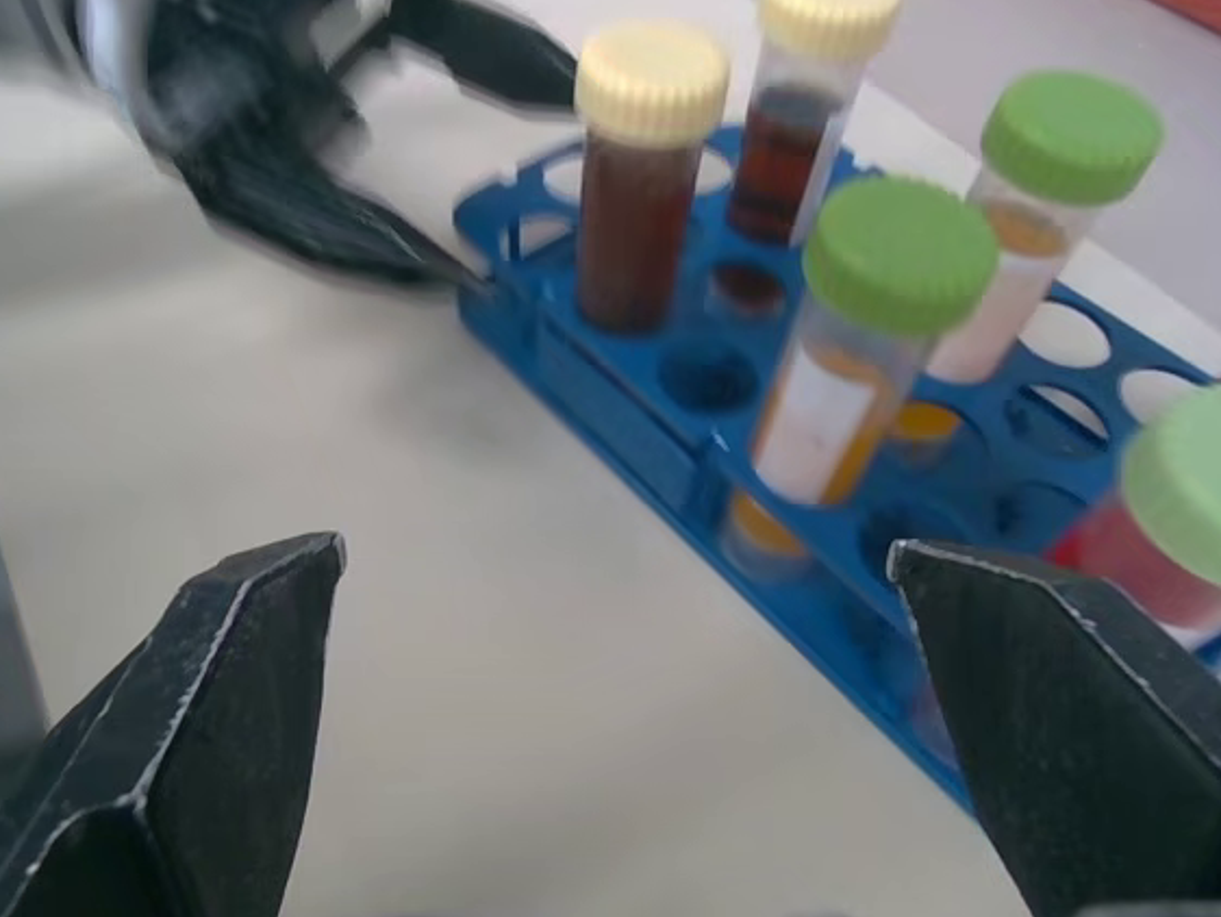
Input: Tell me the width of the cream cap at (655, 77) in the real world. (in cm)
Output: 3.4
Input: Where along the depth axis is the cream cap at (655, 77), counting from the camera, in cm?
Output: 18.7
